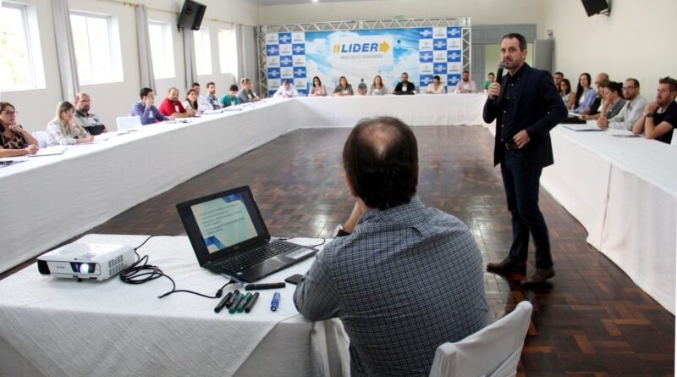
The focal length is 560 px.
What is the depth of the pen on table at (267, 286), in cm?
170.3
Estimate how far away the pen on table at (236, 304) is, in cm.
158.1
